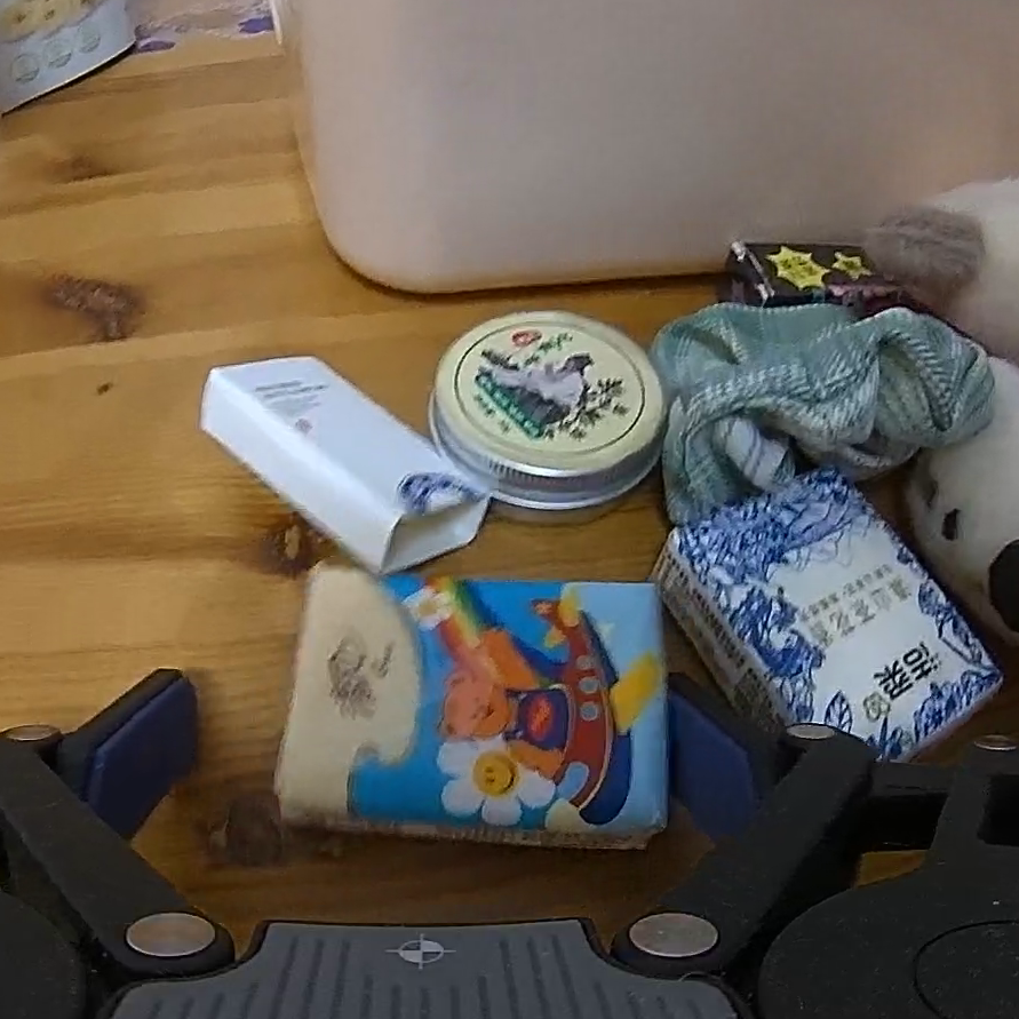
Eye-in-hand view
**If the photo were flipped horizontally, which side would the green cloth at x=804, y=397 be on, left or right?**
left

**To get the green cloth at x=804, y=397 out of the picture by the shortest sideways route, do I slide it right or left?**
right

